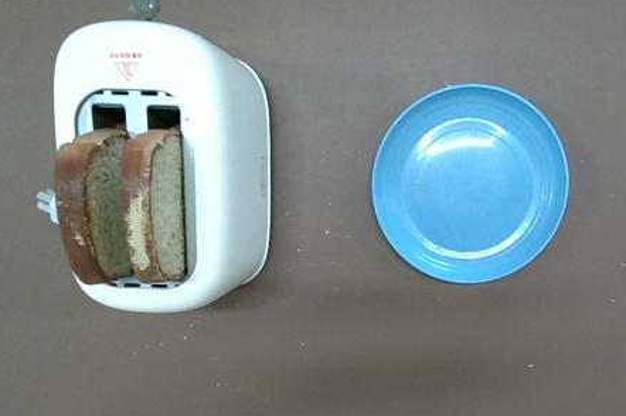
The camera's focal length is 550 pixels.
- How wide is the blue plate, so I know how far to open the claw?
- about 19.6 centimetres
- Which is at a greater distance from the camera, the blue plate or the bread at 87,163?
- the blue plate
